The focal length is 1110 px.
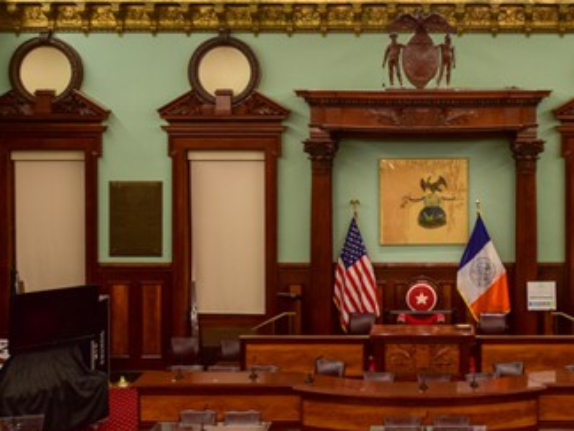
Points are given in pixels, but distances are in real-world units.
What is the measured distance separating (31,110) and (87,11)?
6.56 feet

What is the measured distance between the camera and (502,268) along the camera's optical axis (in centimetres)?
1864

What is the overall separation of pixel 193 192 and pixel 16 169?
3146 mm

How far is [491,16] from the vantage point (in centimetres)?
1925

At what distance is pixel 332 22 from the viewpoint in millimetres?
19612

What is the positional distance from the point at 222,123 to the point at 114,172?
2144 millimetres

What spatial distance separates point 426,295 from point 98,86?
6.86 m

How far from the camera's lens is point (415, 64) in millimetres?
17824

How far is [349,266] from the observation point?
19.0m

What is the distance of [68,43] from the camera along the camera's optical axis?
66.0ft

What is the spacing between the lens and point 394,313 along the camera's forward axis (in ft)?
63.2

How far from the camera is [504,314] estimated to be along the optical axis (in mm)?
18380

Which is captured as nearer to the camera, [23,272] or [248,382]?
[248,382]

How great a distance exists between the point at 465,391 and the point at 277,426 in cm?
269

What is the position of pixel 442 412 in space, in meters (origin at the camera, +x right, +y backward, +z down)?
(2.06, -14.66, 2.62)

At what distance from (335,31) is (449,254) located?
4463 mm

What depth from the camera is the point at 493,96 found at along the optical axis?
18756 mm

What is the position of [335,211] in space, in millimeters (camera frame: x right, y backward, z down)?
(887, -20030, -63)

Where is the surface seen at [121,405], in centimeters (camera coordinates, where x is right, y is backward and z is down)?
(-262, -1817, 303)

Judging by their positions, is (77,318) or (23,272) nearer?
(77,318)
